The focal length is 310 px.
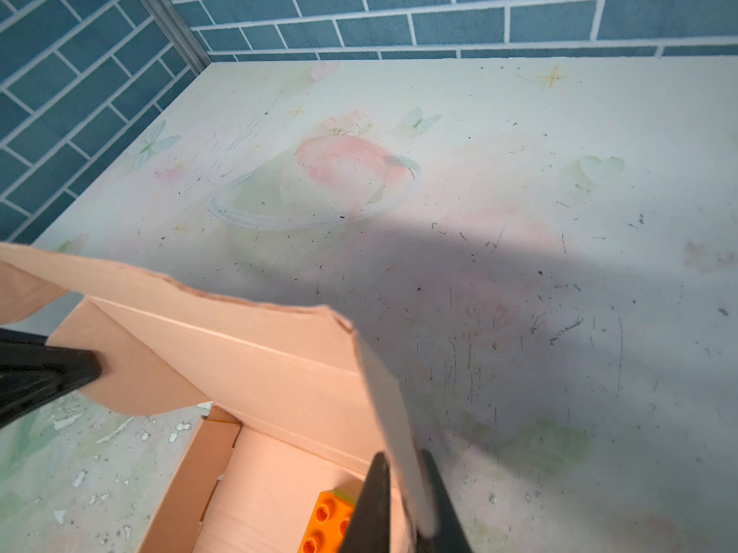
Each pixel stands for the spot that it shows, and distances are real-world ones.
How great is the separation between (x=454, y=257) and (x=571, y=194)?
11.2cm

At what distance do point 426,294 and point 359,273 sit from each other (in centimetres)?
6.8

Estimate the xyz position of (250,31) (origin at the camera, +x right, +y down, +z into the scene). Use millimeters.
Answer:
(-202, -399, 582)

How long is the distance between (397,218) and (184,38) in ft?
2.139

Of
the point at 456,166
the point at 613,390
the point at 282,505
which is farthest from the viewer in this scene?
the point at 456,166

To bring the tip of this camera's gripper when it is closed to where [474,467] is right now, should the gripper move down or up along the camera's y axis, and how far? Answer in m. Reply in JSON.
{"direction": "down", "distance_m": 0.057}

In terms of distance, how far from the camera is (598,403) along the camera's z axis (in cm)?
17.8

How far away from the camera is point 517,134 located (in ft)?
1.013

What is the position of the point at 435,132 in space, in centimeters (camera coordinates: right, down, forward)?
(7.6, -15.1, 35.1)

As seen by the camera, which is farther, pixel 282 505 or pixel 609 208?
pixel 609 208

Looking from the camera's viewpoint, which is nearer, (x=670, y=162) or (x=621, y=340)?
(x=621, y=340)

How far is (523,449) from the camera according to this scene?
180 mm

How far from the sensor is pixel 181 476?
0.676ft

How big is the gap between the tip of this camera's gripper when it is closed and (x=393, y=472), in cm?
2.8

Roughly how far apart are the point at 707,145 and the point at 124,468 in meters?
0.543

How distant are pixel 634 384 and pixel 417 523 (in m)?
0.191

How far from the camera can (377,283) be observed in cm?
27.7

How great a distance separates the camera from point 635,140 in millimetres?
259

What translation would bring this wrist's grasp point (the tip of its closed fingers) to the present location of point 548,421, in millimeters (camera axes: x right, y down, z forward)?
(105, 31, 91)

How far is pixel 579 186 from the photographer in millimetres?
256

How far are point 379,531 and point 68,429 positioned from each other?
392 mm

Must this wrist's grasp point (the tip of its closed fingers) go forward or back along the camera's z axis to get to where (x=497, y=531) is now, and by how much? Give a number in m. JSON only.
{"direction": "forward", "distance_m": 0.074}

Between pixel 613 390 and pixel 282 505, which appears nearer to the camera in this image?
pixel 613 390

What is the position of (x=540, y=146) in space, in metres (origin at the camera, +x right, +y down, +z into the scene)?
(0.167, -0.117, 0.291)

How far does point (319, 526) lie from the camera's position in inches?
7.15

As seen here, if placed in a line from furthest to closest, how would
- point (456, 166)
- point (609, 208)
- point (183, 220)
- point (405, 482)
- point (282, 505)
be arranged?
1. point (183, 220)
2. point (456, 166)
3. point (609, 208)
4. point (282, 505)
5. point (405, 482)

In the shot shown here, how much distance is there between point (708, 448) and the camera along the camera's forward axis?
0.150m
